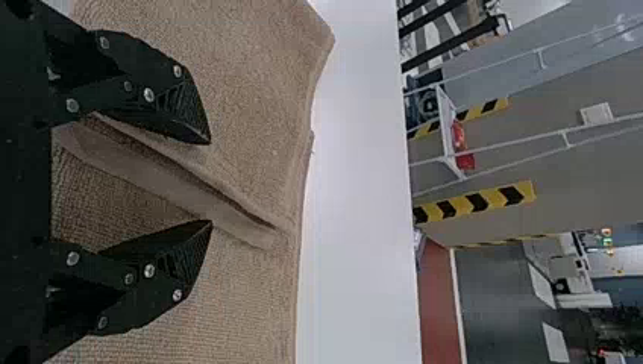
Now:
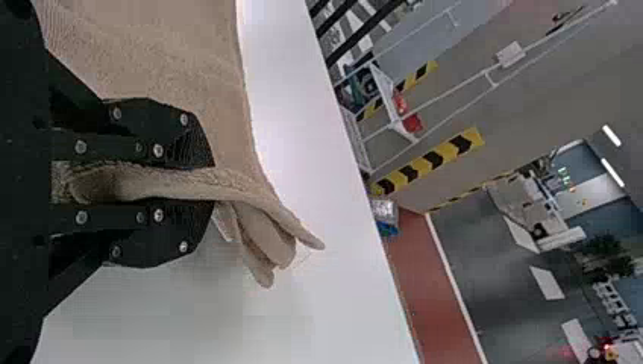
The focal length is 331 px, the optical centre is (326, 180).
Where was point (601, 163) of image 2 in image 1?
out of view
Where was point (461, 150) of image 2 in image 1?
[510, 202]
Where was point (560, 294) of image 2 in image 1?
[565, 358]
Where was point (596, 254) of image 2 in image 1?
[616, 323]
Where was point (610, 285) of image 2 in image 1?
[621, 358]
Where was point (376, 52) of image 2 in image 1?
[447, 75]
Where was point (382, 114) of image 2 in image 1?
[436, 140]
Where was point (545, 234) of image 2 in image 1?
[567, 291]
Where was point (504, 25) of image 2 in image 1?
[598, 79]
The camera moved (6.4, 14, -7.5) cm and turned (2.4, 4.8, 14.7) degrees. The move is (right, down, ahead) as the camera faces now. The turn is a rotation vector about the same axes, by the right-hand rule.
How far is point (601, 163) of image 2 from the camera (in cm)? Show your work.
In image 1: out of view, so can't triangulate
Depth: about 984.7 cm
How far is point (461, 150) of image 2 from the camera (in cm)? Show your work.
In image 1: (510, 202)
Lens distortion: small
Corrected for the turn = (510, 202) rotated by (-2.4, -4.8, -14.7) degrees = (477, 173)
Parallax in y = 173 - 150 = 23 px
Pixels from centre = 173 - 180 = -7 px
Depth = (focal length * move down - pixels from centre * move ahead) / parallax = (331 * 14 - (-7) * (-7.5)) / 23 = (4634 - 52.5) / 23 = 4581.5 / 23 = 199.2 cm
